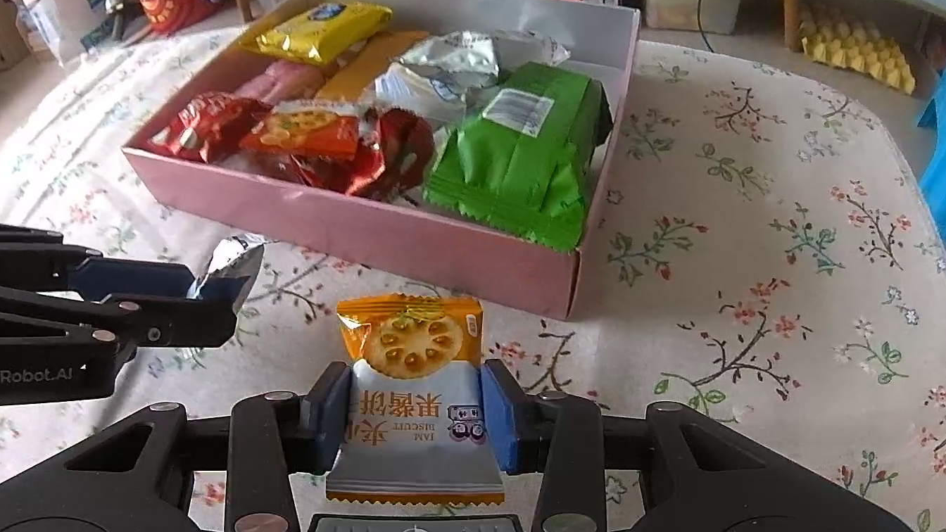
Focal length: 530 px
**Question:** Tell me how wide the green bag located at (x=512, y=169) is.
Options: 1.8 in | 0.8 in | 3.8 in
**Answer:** 1.8 in

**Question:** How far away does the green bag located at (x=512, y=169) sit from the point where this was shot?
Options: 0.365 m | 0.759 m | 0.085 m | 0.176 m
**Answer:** 0.176 m

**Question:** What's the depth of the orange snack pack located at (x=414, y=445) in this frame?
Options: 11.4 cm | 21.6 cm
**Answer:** 11.4 cm

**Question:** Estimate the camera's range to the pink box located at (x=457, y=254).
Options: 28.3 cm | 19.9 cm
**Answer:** 19.9 cm

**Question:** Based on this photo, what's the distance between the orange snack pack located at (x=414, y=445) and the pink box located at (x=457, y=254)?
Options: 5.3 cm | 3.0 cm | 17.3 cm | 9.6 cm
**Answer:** 9.6 cm

